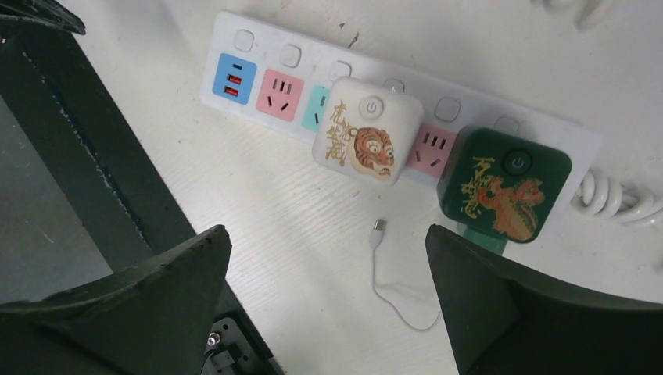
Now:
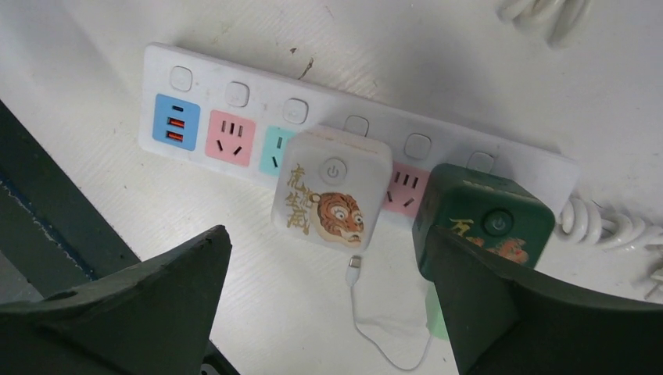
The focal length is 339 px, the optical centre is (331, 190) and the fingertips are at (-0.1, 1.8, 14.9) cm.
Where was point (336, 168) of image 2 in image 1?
[374, 104]
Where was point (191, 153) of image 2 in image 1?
[244, 107]
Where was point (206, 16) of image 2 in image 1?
out of view
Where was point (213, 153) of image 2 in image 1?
[262, 108]
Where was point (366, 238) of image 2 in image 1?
[395, 173]
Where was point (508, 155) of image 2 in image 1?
[532, 122]
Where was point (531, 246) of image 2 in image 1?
[548, 187]
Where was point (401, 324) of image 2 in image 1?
[418, 293]
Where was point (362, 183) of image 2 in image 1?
[395, 121]
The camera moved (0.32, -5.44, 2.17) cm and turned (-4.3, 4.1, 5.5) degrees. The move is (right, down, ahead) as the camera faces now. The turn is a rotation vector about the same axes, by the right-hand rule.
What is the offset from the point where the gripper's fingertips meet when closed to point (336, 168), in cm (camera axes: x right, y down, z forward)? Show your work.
In image 1: (374, 104)
Lens distortion: small
With the camera's turn undone = (374, 104) rotated by (4.3, -4.1, -5.5) degrees = (340, 74)
Disparity in y = 74 - 168 = -94 px
Pixels from centre = 74 - 190 = -116 px
Depth = (focal length * move down - pixels from centre * move ahead) / disparity = (339 * (-5.44) - (-116) * 2.17) / (-94) = (-1844.16 - (-251.72)) / (-94) = -1592.44 / (-94) = 16.9 cm
Right of the camera = (x - centre x) * depth / focal length = (336 - 331) * 16.9 / 339 = 0.2 cm
Down from the camera = (y - centre y) * depth / focal length = (168 - 190) * 16.9 / 339 = -1.1 cm
Offset = (right, down, depth) - fingertips = (0.2, -1.1, 16.9) - (-0.1, 1.8, 14.9) = (0.3, -2.9, 2.0) cm
Between the fingers? no
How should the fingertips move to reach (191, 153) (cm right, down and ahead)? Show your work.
In image 1: (244, 107)
Lens distortion: small
With the camera's turn undone = (244, 107) rotated by (4.3, -4.1, -5.5) degrees = (206, 88)
Disparity in y = 88 - 153 = -65 px
Pixels from centre = 88 - 190 = -102 px
Depth = (focal length * move down - pixels from centre * move ahead) / disparity = (339 * (-5.44) - (-102) * 2.17) / (-65) = (-1844.16 - (-221.34)) / (-65) = -1622.82 / (-65) = 25.0 cm
Right of the camera = (x - centre x) * depth / focal length = (191 - 331) * 25.0 / 339 = -10.3 cm
Down from the camera = (y - centre y) * depth / focal length = (153 - 190) * 25.0 / 339 = -2.7 cm
Offset = (right, down, depth) - fingertips = (-10.3, -2.7, 25.0) - (-0.1, 1.8, 14.9) = (-10.2, -4.5, 10.1) cm
Between the fingers? no
